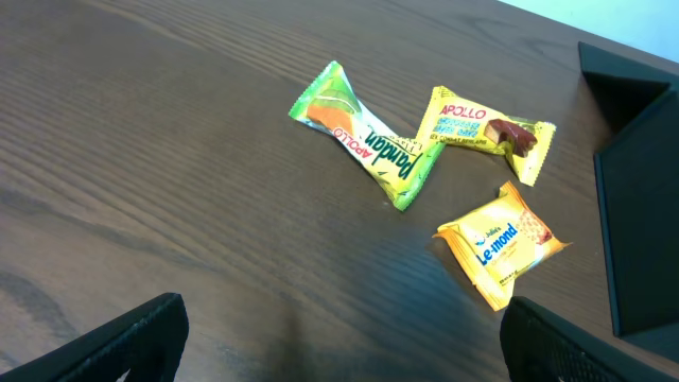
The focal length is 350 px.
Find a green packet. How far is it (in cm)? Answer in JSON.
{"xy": [397, 158], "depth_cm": 24.0}
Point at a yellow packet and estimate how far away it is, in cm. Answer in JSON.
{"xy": [501, 240], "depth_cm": 21.8}
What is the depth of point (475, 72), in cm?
38.0
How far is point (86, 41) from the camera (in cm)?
30.6
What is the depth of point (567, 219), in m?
0.273
